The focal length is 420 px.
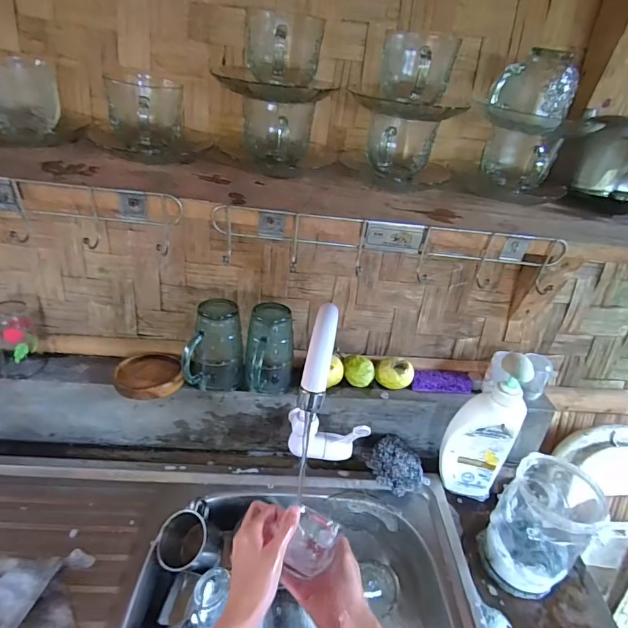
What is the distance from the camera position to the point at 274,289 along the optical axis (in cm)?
65.3

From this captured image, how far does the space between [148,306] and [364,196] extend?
15.52 inches

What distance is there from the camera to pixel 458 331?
68.5 cm

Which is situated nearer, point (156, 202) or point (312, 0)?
point (156, 202)

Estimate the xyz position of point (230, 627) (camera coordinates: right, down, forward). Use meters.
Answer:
(-0.075, 0.280, 0.371)

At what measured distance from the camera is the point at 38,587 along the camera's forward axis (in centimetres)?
47.9

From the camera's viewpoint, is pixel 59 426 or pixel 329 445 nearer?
pixel 329 445

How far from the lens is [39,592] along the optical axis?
0.476 meters

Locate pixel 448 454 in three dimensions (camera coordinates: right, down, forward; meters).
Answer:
(0.202, 0.210, 0.622)

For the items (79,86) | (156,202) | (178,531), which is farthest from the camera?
(178,531)

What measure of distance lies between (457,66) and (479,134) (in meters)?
0.091

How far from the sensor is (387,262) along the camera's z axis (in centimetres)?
63.9

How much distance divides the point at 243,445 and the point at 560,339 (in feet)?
1.817

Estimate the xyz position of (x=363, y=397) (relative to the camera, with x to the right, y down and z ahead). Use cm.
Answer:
(7.7, 12.9, 64.1)

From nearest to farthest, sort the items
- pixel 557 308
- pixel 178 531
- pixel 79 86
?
1. pixel 79 86
2. pixel 178 531
3. pixel 557 308

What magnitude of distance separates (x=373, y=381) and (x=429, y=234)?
306 millimetres

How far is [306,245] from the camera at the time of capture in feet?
2.050

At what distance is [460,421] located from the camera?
1.965 ft

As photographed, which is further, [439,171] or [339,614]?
[439,171]

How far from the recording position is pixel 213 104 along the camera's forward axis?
1.766 feet

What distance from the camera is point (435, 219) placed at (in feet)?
1.395

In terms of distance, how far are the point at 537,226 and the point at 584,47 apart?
27.3cm

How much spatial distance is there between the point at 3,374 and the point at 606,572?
42.43 inches
